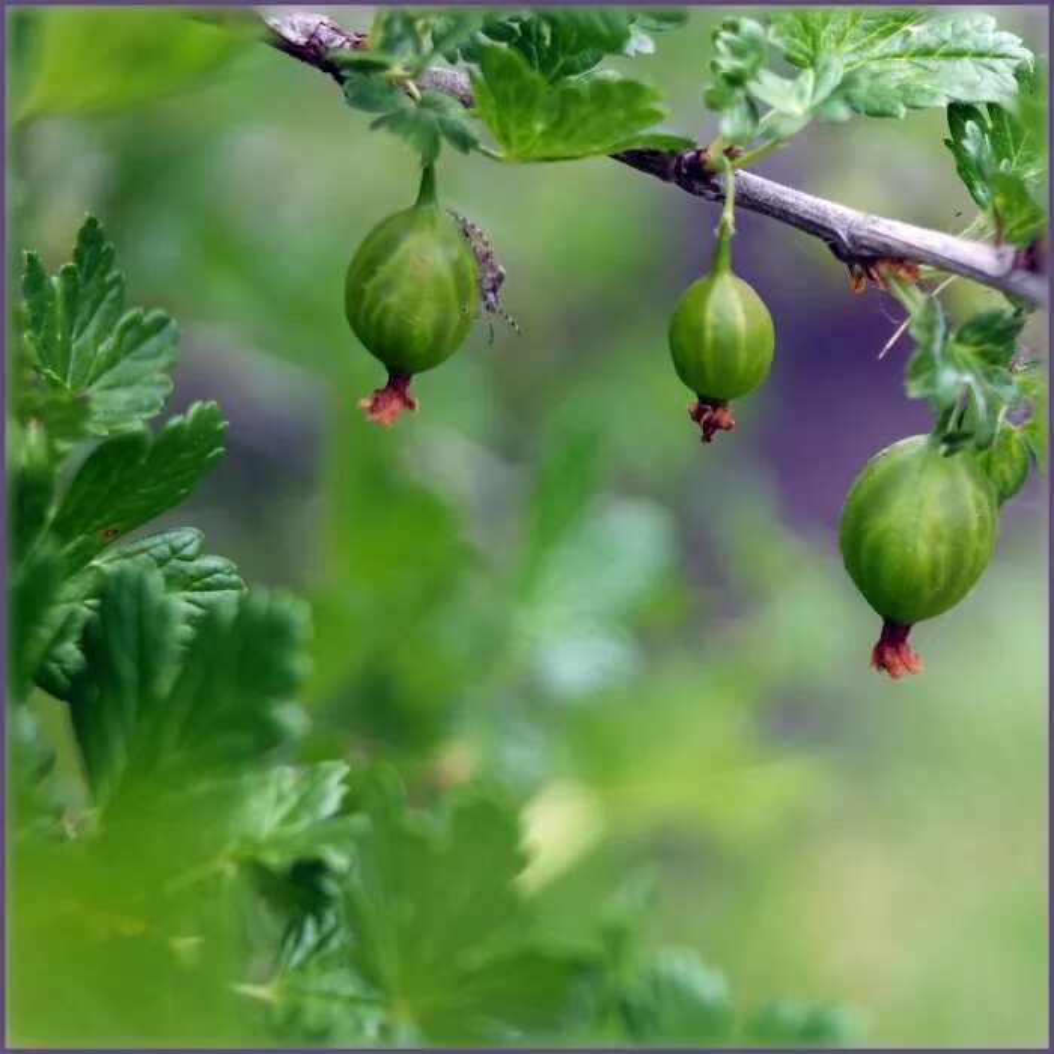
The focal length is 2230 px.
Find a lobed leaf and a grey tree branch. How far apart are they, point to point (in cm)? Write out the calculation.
Lobed leaf: pixel (860, 68), depth ≈ 20.7 cm
Grey tree branch: pixel (700, 182), depth ≈ 20.0 cm
Gap in the image plane ≈ 1.9 cm
Depth gap = 20.7 - 20.0 = 0.7 cm
Straight-line distance = sqrt(gap in the image plane^2 + depth gap^2) = sqrt(1.9^2 + 0.7^2) = 2.0 cm
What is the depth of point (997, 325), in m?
0.196
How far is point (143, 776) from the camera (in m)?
0.184
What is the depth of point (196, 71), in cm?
17.6
